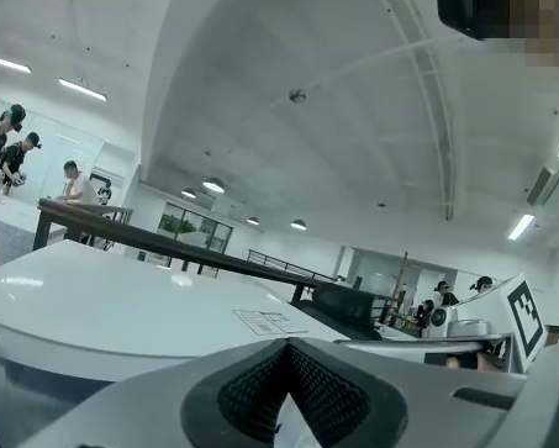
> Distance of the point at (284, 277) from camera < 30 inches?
No.
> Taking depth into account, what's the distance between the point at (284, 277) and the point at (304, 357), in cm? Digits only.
104.7
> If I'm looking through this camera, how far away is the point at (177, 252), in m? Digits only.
0.687
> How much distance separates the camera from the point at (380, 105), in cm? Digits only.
186.4
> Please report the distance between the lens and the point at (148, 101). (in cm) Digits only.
153.2
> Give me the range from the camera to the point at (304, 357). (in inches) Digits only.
3.3
